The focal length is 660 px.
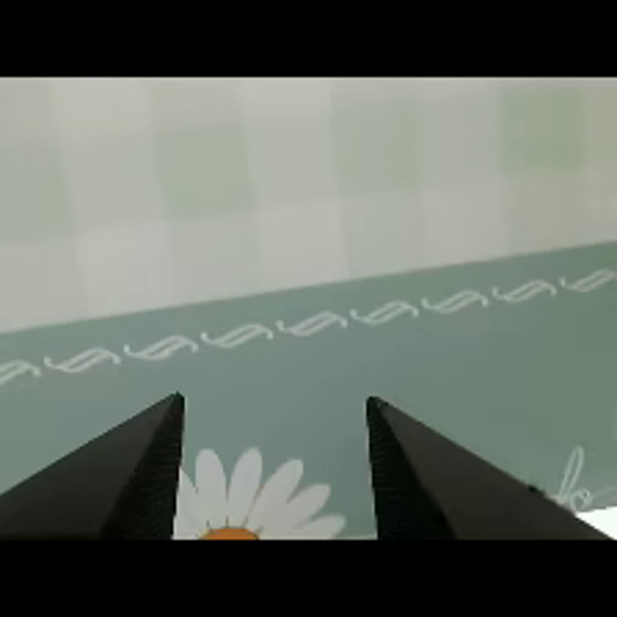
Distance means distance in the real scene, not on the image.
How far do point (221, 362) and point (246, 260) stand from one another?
48mm

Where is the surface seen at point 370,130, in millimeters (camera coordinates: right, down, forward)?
(38, -85, 300)

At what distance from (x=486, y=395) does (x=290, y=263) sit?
0.388 ft

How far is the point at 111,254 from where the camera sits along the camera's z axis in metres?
0.291

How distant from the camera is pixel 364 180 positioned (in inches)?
11.92

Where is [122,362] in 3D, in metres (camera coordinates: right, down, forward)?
(-0.074, 0.019, 0.299)

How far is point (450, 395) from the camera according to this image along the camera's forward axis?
32.5cm

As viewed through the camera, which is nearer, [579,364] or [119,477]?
[119,477]

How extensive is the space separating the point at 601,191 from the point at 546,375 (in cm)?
9.4

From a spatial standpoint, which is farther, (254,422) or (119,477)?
(254,422)

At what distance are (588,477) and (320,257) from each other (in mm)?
183

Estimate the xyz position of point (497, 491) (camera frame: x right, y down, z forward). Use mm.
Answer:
(26, 21, 81)

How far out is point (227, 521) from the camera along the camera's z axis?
317 mm

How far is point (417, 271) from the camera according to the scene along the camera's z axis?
12.33 inches

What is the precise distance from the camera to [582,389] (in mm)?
335

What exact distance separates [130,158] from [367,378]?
14.8 cm

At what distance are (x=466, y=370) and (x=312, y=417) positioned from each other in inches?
3.12

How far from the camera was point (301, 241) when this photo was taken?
0.993 ft

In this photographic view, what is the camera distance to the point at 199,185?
0.958ft

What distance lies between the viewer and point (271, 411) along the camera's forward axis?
1.026 ft

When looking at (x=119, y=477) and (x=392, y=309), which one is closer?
(x=119, y=477)
